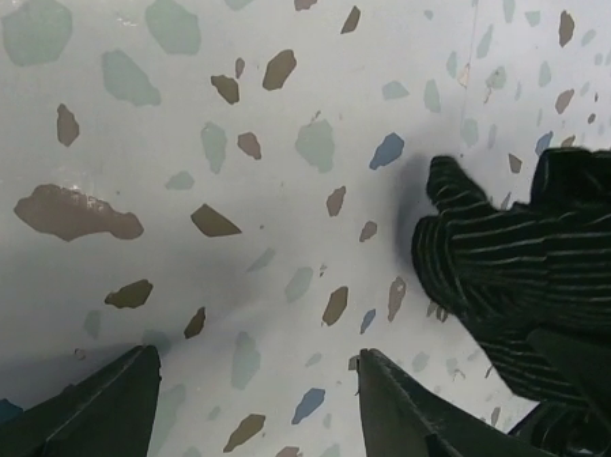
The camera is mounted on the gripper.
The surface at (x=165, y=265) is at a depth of 14 centimetres.
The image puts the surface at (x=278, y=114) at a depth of 16 centimetres.
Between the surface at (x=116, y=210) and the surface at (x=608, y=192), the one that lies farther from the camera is the surface at (x=608, y=192).
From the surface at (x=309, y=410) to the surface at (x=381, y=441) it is 10 centimetres.
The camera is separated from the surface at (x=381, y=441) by 11 centimetres.
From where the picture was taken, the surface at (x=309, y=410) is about 21 centimetres away.
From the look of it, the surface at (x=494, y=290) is 19 centimetres from the camera.
